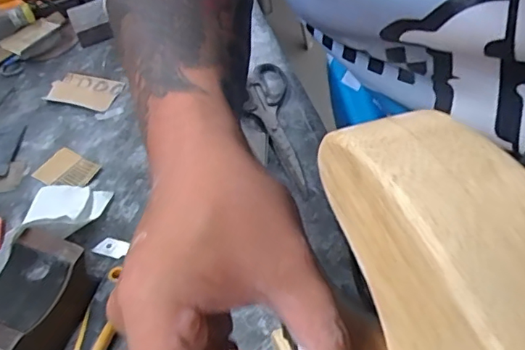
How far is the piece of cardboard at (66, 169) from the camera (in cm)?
55.7
